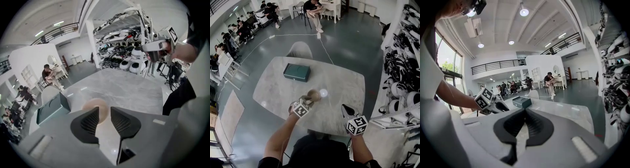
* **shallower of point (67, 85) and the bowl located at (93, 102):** bowl located at (93, 102)
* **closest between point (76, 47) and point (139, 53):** point (139, 53)
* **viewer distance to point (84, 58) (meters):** 4.81
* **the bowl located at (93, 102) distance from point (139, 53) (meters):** 1.07
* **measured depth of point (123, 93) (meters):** 0.29
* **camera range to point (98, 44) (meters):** 1.67
